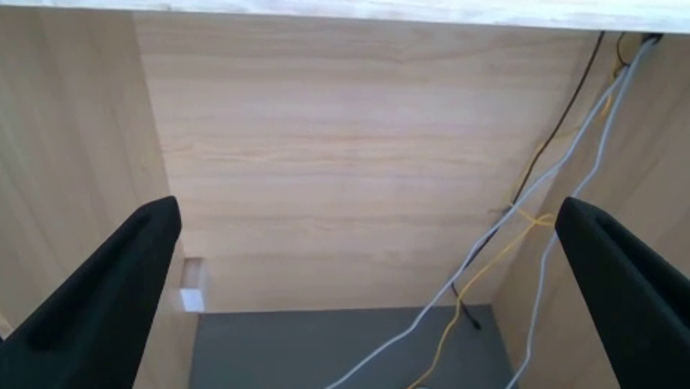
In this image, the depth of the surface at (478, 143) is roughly 85.0 centimeters.
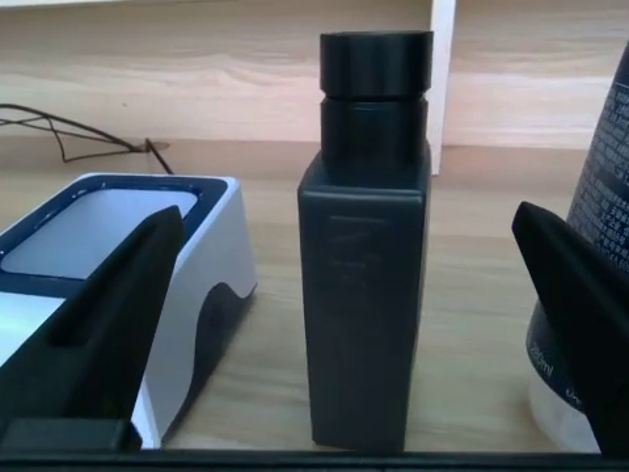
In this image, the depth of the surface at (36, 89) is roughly 54.0 centimeters.
